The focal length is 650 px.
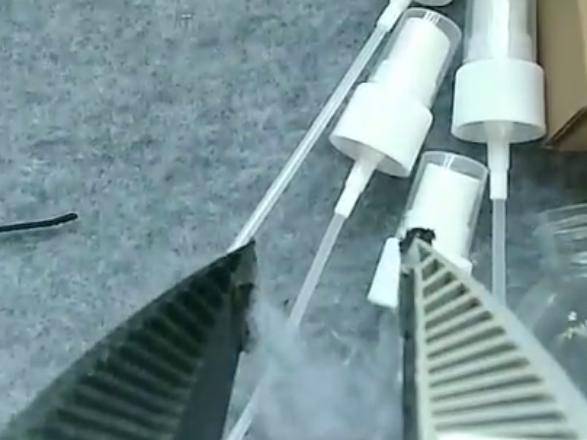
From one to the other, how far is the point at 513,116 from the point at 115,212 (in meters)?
0.112

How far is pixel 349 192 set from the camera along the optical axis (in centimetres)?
17.0

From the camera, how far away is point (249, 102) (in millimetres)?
189

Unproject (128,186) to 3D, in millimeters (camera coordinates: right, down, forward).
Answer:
(-48, -10, 190)

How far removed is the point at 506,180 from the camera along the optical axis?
6.61 inches

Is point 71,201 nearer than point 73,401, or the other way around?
point 73,401

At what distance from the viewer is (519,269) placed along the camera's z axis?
17.4 centimetres

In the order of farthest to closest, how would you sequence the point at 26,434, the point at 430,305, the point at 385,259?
the point at 385,259 > the point at 430,305 > the point at 26,434

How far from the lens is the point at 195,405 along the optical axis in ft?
0.327

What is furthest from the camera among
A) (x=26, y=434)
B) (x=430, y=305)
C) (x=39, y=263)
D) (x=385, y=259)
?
(x=39, y=263)

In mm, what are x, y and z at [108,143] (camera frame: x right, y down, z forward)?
(-55, -23, 193)

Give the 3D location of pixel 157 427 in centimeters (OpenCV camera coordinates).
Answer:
(-1.8, 2.8, 9.0)

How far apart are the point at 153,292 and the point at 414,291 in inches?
3.57

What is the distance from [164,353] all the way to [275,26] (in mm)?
118

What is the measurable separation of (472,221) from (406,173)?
0.067 ft

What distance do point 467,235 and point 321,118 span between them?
1.84 inches

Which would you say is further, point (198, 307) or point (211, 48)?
point (211, 48)

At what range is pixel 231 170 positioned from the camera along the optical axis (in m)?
0.187

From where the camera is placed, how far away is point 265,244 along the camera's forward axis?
18.3 cm

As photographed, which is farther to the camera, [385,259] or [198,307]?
[385,259]

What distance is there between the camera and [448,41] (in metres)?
0.173

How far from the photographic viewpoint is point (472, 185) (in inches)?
6.55

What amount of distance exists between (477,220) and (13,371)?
0.442ft
